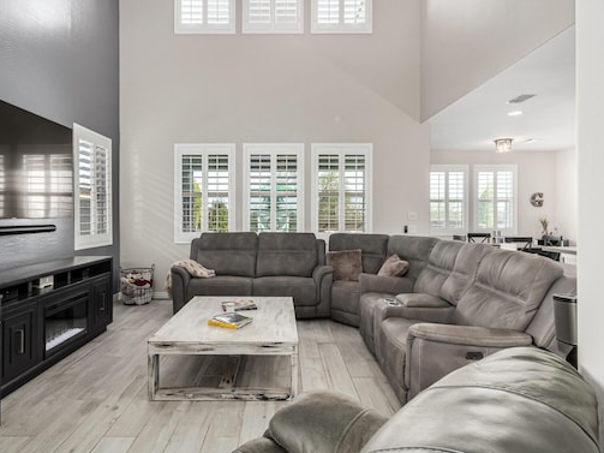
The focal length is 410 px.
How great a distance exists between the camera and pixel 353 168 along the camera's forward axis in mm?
6189

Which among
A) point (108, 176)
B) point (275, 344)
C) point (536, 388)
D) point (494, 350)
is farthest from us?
point (108, 176)

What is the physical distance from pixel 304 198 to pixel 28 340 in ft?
13.3

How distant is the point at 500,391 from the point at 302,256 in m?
4.59

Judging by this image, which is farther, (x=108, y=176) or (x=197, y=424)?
(x=108, y=176)

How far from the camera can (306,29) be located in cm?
602

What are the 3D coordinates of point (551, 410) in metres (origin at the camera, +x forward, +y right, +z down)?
(0.68, 0.39, 0.29)

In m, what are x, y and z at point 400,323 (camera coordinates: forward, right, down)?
(3.03, 0.70, 0.70)

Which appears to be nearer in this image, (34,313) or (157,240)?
(34,313)

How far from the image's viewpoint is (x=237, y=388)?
2.81 meters

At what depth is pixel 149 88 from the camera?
5.91m

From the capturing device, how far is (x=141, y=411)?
2508mm

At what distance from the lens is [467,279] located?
3.21 metres

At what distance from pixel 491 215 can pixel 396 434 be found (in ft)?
30.9

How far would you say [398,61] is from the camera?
20.1 feet

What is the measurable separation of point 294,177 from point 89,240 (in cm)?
293

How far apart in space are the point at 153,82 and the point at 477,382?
6.22 meters

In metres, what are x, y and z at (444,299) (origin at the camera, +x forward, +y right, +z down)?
(3.37, 1.13, 0.58)

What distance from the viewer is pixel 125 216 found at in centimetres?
593

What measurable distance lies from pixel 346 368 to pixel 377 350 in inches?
11.4

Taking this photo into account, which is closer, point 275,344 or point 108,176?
point 275,344

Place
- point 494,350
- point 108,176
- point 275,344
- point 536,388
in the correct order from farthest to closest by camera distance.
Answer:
point 108,176 > point 275,344 > point 494,350 > point 536,388

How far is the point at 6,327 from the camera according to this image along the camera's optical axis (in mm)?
2604
